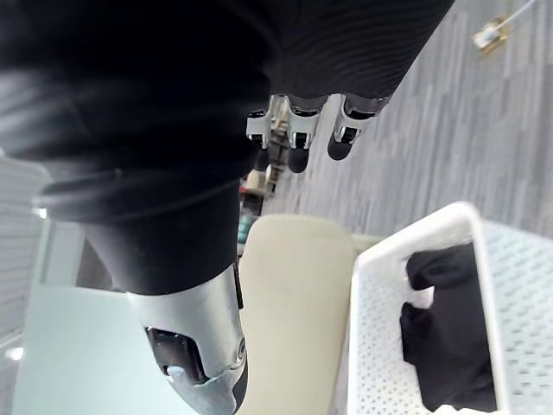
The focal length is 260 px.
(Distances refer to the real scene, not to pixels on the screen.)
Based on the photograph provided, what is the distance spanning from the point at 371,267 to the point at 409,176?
0.980 meters

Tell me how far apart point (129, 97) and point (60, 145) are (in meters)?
0.017

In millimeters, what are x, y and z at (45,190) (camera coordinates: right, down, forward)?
(-48, -6, 56)

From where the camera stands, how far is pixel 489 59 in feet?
2.927

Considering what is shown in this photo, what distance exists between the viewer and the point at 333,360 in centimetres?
44.0

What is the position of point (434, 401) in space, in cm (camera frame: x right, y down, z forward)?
(22.5, 25.2, 35.2)

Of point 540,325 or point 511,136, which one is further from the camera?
point 511,136

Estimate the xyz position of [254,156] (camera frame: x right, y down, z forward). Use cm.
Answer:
(-0.4, -1.5, 6.6)

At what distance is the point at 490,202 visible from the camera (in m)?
0.815

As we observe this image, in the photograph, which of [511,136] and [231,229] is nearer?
[231,229]

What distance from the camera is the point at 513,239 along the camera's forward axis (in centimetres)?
25.5

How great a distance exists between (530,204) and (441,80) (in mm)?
700

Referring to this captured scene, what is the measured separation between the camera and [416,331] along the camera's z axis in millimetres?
381

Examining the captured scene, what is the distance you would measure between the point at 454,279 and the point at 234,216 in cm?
33.5

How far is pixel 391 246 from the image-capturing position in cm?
36.5

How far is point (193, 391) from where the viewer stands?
0.081 m

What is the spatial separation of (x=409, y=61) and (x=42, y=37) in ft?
0.303

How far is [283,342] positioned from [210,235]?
0.451 metres

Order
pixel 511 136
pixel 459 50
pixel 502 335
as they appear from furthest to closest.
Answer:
pixel 459 50
pixel 511 136
pixel 502 335

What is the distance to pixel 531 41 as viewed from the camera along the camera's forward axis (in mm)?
746

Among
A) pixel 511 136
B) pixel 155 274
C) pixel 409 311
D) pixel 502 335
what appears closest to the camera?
pixel 155 274

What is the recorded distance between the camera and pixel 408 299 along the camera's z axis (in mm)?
424

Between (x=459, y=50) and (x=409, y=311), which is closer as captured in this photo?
(x=409, y=311)
